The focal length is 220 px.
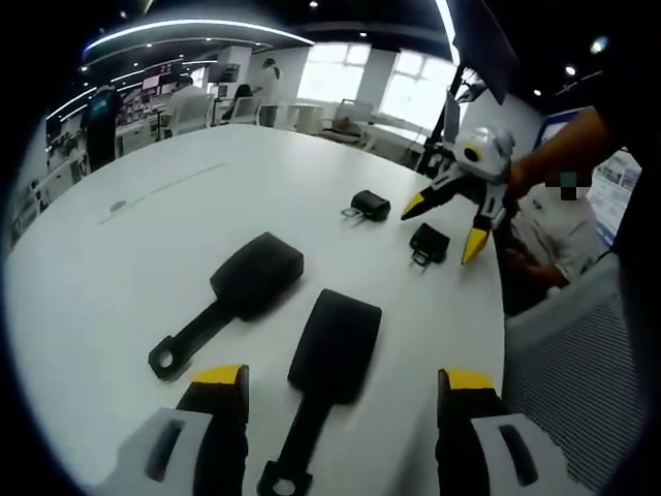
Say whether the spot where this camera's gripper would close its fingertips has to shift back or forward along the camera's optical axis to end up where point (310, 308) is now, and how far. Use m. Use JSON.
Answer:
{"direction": "forward", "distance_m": 0.067}

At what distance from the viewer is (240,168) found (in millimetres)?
372

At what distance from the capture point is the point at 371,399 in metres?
0.135

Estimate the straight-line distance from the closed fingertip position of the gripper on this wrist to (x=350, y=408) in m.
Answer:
0.040

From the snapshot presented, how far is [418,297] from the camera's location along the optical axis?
221mm

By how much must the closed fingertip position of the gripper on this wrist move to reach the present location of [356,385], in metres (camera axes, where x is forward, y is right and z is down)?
(0.006, 0.006, 0.014)

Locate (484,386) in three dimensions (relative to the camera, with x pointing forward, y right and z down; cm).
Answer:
(7.7, 6.9, 5.7)

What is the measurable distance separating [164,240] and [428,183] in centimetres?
62.9

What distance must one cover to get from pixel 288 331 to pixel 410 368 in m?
0.102

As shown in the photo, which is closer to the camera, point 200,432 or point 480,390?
point 200,432

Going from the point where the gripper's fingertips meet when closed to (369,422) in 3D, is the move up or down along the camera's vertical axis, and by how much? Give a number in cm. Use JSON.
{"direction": "down", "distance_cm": 4.7}

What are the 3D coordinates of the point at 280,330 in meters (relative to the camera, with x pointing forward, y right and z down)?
(0.161, -0.047, 0.049)

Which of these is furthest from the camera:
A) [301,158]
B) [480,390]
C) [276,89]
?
[276,89]

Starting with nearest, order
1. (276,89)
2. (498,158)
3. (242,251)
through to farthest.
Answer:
(242,251)
(498,158)
(276,89)

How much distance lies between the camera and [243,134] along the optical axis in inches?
24.37

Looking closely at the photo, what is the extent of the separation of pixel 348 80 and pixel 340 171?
4.652 m

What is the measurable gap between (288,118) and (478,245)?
4372 millimetres

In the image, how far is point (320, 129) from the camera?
2.586 meters

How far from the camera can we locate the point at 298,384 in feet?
0.404

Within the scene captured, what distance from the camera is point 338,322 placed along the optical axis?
14.3 cm

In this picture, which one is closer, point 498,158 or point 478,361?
point 478,361

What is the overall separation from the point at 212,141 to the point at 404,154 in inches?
95.47

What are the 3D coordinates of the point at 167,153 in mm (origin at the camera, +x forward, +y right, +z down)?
(414, -492, -324)

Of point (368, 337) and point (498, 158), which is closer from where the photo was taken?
point (368, 337)

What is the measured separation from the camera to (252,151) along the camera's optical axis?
47.2 cm

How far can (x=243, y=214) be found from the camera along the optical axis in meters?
0.261

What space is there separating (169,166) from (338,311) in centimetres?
50.3
